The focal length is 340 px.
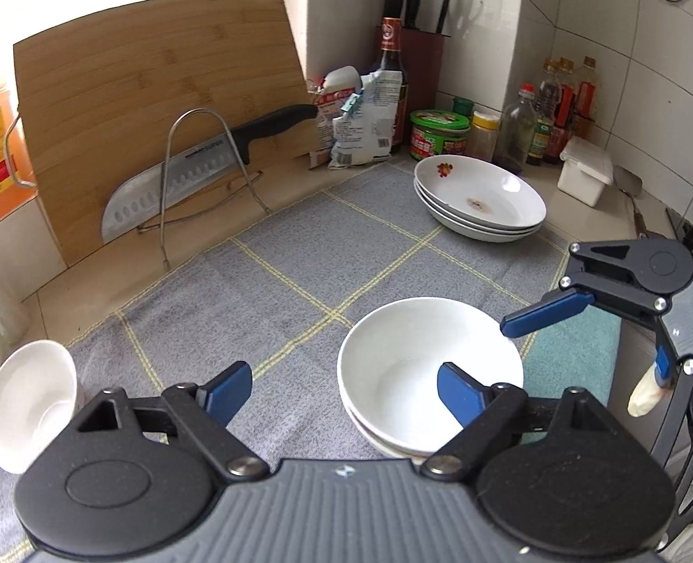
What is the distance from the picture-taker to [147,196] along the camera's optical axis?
288 millimetres

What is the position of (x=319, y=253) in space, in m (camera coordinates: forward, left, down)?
(0.354, 0.028, -0.030)

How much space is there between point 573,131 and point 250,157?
28.96 inches

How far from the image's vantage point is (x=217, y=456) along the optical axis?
61 millimetres

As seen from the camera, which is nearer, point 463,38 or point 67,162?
point 67,162

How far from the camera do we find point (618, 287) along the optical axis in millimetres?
135

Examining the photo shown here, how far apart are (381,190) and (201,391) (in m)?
0.399

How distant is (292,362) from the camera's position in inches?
10.12

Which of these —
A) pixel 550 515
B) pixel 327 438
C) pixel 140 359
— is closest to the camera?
pixel 550 515

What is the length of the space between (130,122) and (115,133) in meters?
0.019

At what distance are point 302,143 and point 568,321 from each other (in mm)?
386

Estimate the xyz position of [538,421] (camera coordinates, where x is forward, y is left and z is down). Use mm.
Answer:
(81, -56, 40)

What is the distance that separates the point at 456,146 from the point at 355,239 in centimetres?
28.1

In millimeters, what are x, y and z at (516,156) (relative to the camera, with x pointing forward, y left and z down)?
(538, -313, -231)

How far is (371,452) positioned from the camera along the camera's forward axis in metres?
0.209

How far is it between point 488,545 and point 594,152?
2.588 ft

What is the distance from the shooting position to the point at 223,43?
0.304m

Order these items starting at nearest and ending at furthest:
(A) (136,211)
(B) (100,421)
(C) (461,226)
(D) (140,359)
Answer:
(B) (100,421) < (D) (140,359) < (A) (136,211) < (C) (461,226)

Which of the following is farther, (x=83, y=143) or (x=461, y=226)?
(x=461, y=226)

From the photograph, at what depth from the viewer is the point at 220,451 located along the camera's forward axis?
2.50 inches

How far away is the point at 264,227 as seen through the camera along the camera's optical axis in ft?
1.256

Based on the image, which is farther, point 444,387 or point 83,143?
point 83,143

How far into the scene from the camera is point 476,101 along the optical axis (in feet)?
1.774
